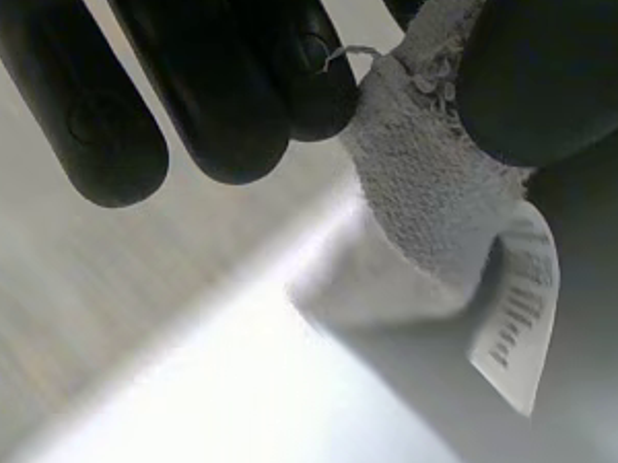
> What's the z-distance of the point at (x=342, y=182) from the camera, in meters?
0.609 m.
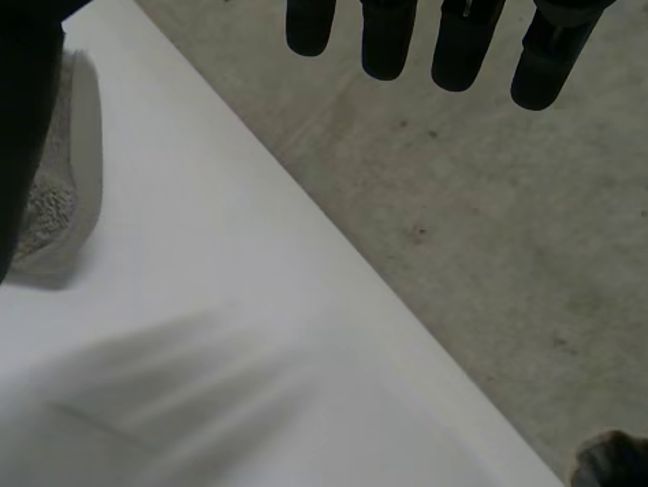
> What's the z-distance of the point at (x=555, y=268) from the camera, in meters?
0.628 m.
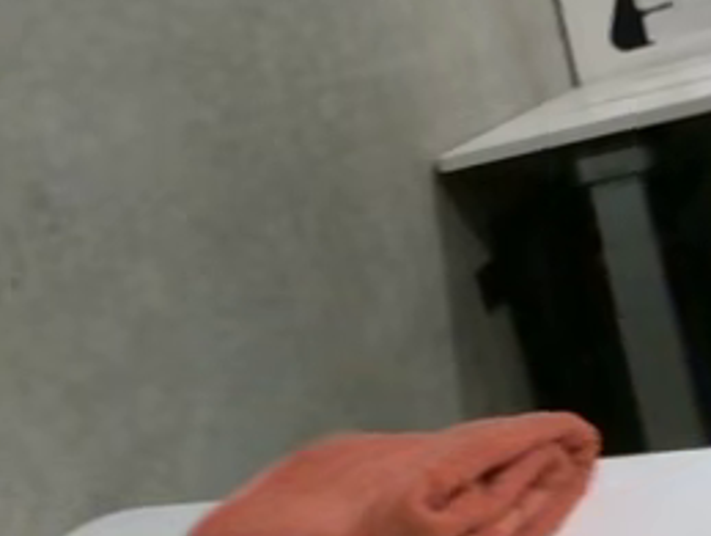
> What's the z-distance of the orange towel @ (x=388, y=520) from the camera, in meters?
0.575 m.
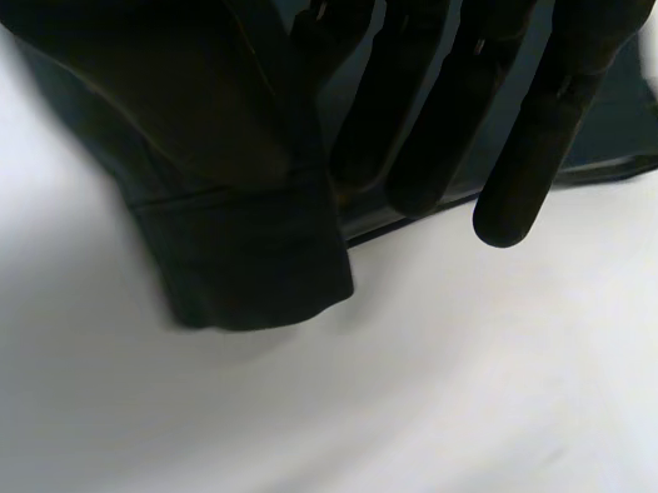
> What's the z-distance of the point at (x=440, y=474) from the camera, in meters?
0.211 m.
